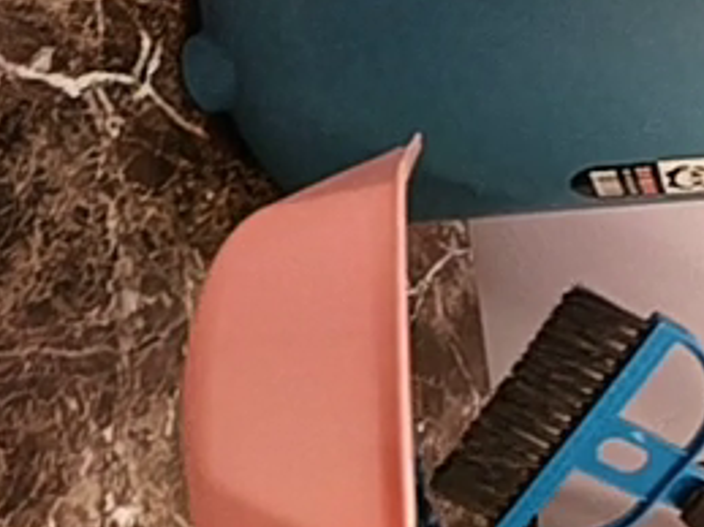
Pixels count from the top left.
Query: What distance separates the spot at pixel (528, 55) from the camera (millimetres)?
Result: about 330 mm
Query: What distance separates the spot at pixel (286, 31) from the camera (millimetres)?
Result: about 367 mm
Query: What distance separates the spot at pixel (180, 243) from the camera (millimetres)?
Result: about 383 mm
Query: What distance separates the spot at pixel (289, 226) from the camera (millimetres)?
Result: about 135 mm
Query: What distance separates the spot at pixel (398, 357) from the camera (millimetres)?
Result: about 118 mm
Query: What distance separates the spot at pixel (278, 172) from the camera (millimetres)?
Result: about 418 mm
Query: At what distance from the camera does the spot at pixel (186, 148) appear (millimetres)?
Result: about 396 mm
